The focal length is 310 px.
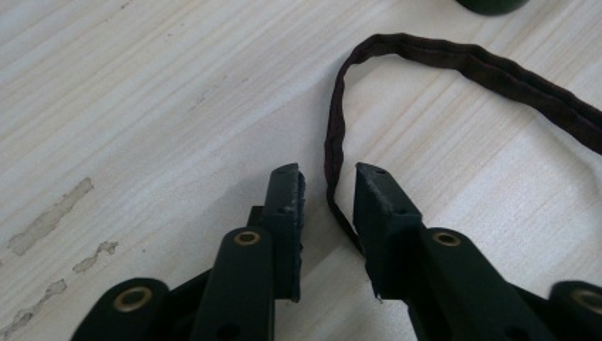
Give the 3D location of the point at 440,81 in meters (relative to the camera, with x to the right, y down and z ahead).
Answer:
(0.057, -0.037, 0.126)

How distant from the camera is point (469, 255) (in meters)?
0.065

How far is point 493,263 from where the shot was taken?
11.4 centimetres

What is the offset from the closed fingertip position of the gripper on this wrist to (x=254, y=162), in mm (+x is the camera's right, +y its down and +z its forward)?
(-28, -11, 8)

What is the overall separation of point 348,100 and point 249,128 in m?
0.042

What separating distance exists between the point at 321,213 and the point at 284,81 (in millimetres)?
56

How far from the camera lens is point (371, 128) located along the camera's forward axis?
12.3cm

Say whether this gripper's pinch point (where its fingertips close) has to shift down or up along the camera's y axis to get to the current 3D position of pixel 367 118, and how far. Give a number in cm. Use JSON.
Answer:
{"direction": "up", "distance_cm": 2.8}

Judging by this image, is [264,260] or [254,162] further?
[254,162]

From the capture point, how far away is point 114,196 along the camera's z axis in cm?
12.0

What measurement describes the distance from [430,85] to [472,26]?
3.4 centimetres

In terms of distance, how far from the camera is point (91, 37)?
13.3 cm

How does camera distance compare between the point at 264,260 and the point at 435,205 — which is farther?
the point at 435,205

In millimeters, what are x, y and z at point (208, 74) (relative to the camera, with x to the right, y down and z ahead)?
(-39, -40, 129)

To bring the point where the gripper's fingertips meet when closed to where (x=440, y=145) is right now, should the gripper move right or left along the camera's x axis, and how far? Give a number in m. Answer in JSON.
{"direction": "right", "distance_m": 0.046}

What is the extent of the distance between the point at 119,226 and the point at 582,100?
19.1cm

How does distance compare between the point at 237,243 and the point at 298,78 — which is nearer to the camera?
the point at 237,243

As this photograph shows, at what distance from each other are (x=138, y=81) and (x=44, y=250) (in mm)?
75

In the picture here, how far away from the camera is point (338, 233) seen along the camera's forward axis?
11.6 centimetres

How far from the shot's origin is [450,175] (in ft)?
0.392

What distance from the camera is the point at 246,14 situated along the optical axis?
13.3 cm

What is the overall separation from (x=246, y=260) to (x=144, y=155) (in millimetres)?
84

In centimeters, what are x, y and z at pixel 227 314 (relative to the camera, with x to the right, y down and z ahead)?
(-1.2, 2.3, 5.0)

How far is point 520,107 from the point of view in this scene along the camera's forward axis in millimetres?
124

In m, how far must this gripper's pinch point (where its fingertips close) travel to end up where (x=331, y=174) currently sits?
0.007
